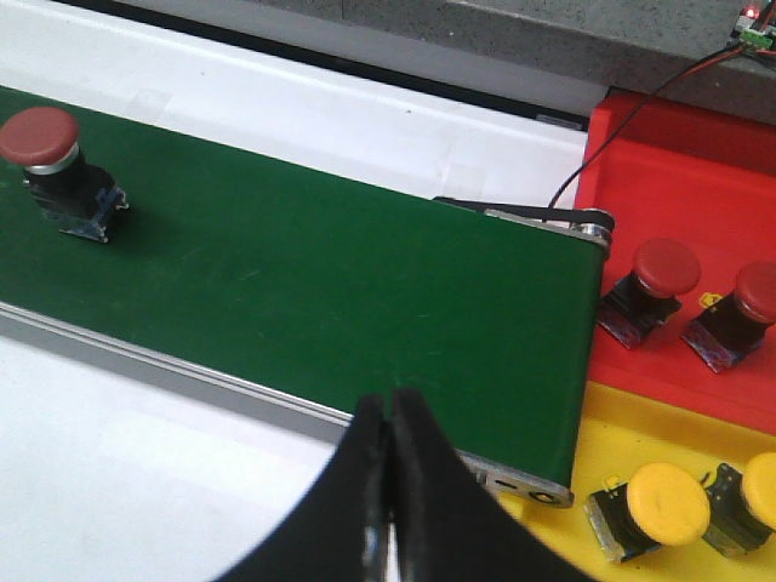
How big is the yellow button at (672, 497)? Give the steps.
True size ≈ 3.6 cm
Opposite edges: (643, 532), (691, 477)
Apparent size = √((691 − 643)² + (532 − 477)²) = 73 px
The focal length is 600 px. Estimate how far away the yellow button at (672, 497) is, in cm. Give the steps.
Distance from the camera = focal length × true size / apparent size = 600 × 3.6 / 73 = 29.6 cm
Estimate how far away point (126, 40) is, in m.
0.548
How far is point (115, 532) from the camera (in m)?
0.340
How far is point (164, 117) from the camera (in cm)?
50.1
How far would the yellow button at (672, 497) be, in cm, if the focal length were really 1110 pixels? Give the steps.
Distance from the camera = focal length × true size / apparent size = 1110 × 3.6 / 73 = 54.7 cm
